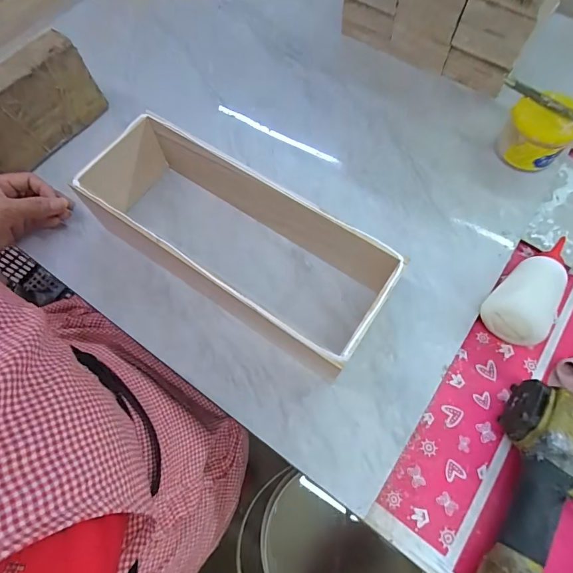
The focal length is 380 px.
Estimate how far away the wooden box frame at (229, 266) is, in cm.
42.1
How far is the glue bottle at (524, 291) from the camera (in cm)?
42.7
